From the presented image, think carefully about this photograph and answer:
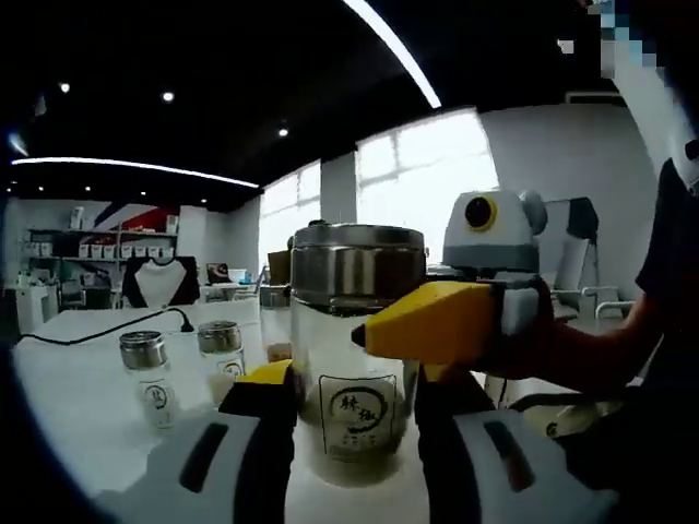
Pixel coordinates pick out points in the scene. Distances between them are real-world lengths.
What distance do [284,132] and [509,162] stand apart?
256.4 cm

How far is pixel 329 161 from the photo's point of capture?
3.139m

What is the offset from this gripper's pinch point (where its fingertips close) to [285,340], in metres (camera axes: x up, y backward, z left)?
(-0.036, -0.110, 0.076)

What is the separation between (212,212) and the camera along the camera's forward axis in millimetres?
4538

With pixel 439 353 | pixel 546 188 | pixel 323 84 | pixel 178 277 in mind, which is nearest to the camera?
pixel 439 353

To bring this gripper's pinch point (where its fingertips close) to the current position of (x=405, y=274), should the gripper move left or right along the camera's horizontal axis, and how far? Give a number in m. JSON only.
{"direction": "right", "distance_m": 0.018}

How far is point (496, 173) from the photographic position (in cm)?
189.0

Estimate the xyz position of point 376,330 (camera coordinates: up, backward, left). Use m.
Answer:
(-0.016, -0.052, -0.004)

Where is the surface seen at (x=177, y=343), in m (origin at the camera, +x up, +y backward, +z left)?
(-0.165, -0.336, 0.362)

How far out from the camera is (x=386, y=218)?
105.27 inches

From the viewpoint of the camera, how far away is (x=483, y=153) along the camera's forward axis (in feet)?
6.534

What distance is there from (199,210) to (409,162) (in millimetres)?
4566

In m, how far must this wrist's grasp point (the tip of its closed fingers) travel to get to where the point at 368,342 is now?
0.078

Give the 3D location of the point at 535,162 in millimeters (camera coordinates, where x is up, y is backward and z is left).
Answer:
(996, -1617, -1787)

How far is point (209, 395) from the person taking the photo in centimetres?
18.5

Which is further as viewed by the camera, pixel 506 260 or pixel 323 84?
pixel 323 84

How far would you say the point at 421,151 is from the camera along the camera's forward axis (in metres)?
2.402

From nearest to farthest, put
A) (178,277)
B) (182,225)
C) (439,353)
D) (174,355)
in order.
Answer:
(439,353) → (174,355) → (178,277) → (182,225)

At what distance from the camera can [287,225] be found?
12.117ft

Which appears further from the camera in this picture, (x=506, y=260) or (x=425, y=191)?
(x=425, y=191)

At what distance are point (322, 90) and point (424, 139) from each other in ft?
4.347

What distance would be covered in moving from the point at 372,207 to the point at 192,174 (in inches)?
114.12

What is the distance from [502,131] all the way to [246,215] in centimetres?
474.1

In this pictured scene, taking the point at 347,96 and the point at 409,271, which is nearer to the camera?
the point at 409,271

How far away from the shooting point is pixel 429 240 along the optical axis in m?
2.378

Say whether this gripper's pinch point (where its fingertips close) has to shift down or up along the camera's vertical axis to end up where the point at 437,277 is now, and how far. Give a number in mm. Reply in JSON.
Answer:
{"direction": "up", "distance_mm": 40}

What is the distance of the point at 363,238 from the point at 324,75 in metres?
2.667
